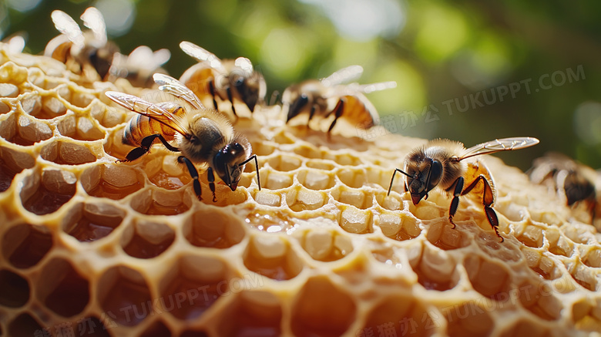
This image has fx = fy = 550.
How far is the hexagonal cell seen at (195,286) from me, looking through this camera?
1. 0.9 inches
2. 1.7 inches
2
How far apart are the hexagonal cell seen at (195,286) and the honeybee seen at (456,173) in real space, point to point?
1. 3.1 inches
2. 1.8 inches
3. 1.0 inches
3
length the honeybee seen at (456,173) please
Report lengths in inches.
0.6 inches
